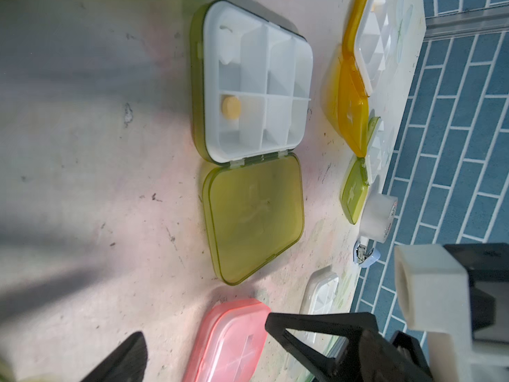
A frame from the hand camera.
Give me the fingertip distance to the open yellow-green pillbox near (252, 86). 11.8 cm
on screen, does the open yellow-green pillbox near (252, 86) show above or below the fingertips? above
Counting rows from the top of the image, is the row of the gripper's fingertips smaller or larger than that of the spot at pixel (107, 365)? smaller
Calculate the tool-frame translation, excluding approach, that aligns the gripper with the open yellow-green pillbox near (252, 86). left 0.1 cm and up 8.3 cm
